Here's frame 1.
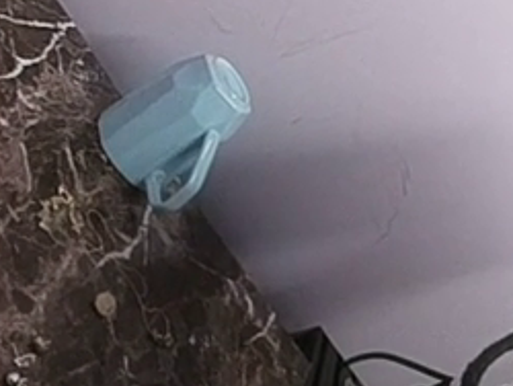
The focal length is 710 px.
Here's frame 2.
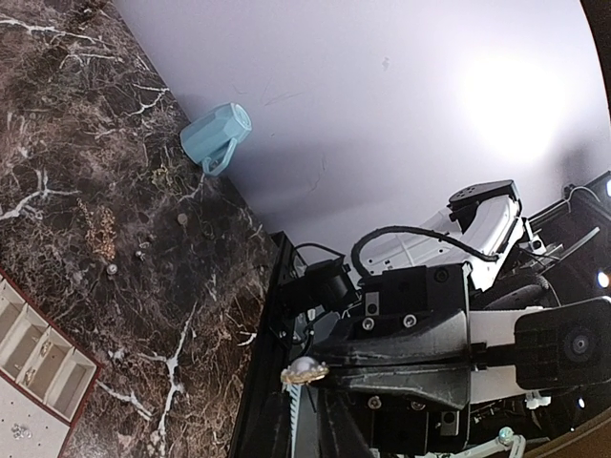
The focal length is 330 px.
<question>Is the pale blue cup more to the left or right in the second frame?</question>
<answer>Left</answer>
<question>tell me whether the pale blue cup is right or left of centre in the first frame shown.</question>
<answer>Left</answer>
